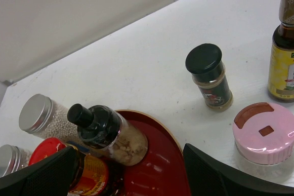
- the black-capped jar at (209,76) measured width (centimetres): 3.7
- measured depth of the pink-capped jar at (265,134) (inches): 6.3
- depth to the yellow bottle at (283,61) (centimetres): 19.6
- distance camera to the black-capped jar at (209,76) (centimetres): 22.9
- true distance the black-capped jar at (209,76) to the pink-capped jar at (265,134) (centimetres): 9.6
